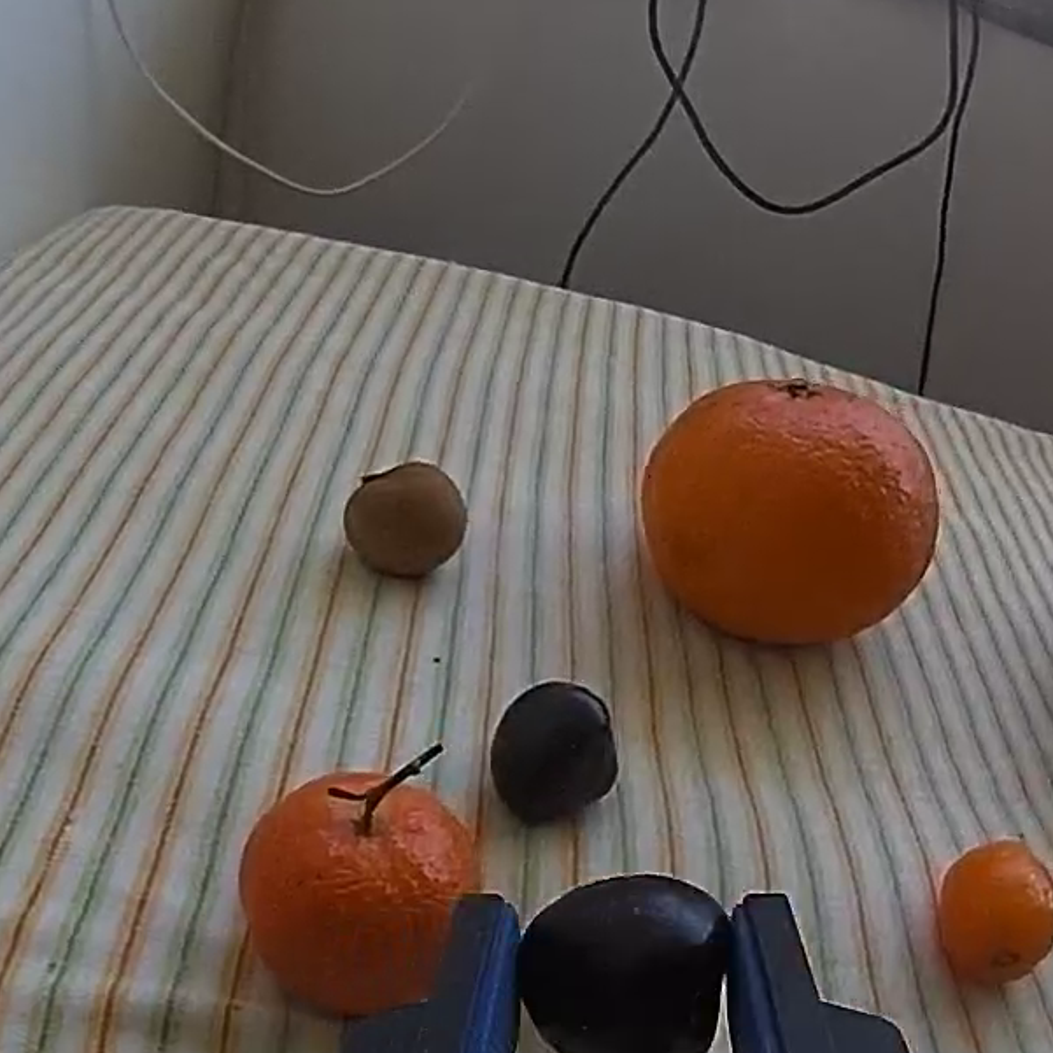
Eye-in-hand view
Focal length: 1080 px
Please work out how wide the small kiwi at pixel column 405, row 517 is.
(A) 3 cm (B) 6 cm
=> (A)
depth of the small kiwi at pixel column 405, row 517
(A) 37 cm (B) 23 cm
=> (B)
